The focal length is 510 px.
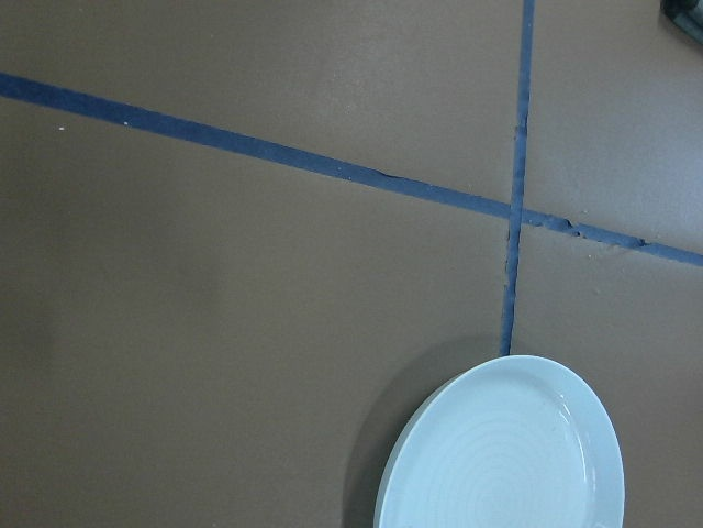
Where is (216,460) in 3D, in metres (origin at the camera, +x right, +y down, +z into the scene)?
(-0.065, 0.092, 0.245)

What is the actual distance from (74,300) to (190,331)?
51 mm

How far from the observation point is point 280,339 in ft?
0.86

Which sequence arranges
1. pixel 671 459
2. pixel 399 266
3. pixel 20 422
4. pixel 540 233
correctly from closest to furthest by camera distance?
pixel 20 422, pixel 399 266, pixel 540 233, pixel 671 459

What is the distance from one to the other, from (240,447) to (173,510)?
4.0 centimetres

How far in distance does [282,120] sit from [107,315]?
128 mm

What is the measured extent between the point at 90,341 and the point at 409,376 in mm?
166

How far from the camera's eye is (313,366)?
268mm

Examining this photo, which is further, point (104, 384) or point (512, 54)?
point (512, 54)

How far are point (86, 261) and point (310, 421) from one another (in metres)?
0.13

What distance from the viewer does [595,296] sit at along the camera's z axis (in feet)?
1.19

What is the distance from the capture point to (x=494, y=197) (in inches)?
12.84

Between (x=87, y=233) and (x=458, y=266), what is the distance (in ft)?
0.66

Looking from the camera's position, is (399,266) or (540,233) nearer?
(399,266)

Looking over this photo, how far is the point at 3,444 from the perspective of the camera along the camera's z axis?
207 mm

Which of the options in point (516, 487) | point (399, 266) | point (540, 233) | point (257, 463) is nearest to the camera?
point (257, 463)

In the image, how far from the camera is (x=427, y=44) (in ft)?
1.01

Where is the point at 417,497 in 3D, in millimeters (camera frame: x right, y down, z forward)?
(37, 130, 288)

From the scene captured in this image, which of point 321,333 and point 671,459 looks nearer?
point 321,333

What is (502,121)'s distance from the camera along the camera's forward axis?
331mm

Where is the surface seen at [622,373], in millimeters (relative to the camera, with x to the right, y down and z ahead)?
(197, 78, 372)

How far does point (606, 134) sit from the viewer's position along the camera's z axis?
0.38 meters

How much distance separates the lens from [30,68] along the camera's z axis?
0.22m
